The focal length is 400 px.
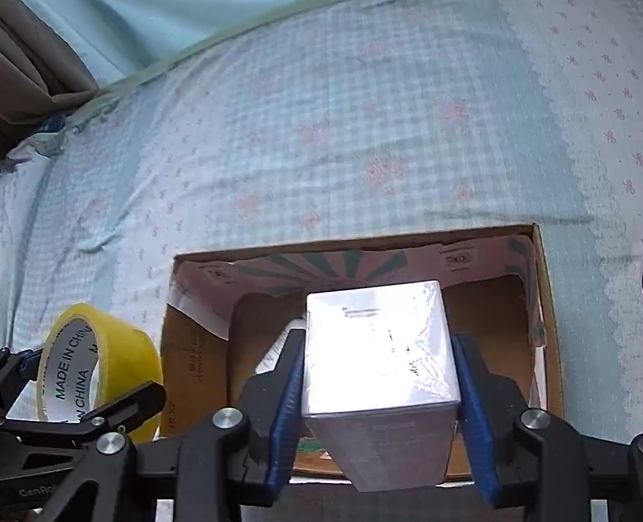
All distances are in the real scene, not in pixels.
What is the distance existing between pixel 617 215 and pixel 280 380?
36.0 cm

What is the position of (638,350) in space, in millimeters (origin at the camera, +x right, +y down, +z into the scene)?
(270, 84, 260)

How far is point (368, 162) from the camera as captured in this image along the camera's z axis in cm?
42.9

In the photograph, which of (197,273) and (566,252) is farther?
(197,273)

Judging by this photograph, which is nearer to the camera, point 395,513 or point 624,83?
point 395,513

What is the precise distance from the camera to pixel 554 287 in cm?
31.2

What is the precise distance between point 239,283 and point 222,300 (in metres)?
0.03

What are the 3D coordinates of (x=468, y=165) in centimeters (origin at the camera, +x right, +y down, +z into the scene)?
(14.8, -9.8, 37.9)

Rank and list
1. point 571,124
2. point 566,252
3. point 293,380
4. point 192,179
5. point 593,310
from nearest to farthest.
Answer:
point 293,380 → point 593,310 → point 566,252 → point 571,124 → point 192,179

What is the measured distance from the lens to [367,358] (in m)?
0.10

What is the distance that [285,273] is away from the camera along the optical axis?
0.36 metres

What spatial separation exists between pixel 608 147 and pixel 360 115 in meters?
0.29

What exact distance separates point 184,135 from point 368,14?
34.0cm

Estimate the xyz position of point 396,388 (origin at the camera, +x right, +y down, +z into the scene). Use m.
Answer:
(0.018, 0.032, 0.095)

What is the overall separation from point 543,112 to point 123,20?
104.9 centimetres

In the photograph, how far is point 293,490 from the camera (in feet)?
1.12

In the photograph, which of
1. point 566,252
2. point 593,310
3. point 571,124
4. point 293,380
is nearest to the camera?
point 293,380

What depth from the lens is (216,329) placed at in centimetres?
38.9

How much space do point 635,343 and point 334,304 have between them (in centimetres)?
31.0

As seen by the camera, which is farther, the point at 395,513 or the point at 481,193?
the point at 481,193

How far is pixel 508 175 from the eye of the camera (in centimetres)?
35.9

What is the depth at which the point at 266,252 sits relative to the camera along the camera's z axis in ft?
1.08

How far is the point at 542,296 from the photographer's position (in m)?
0.23
